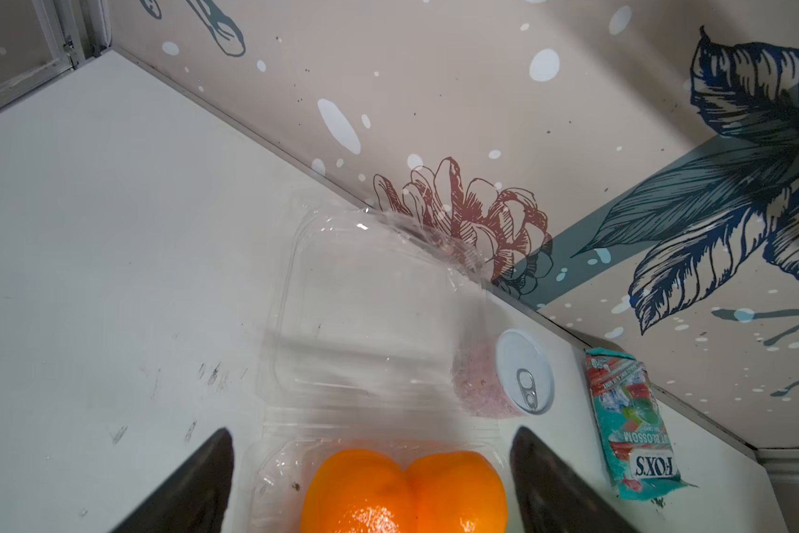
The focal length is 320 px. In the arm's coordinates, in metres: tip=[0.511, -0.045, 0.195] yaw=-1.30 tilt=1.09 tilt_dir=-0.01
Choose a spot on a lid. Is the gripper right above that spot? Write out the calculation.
Lid: pixel (361, 300)
Going straight down, the gripper lands at: (256, 459)
Offset right in the image ≈ 0.079 m
Offset up in the image ≈ 0.132 m
Image right, in the arm's axes = (cos(yaw), sin(yaw)) = (cos(-1.30), sin(-1.30)) = (0.267, -0.964)
Image up, in the arm's axes = (-sin(yaw), cos(yaw)) = (0.964, 0.267)
Move = offset right × image right + offset up × image up = 0.079 × (0.267, -0.964) + 0.132 × (0.964, 0.267) = (0.148, -0.041) m
Target = tip + move = (0.511, -0.045) + (0.148, -0.041) = (0.659, -0.086) m
Length of the move = √(0.148² + (-0.041)²) = 0.154 m
Lined up (within 0.02 m)? 0.154 ≥ 0.02, so no
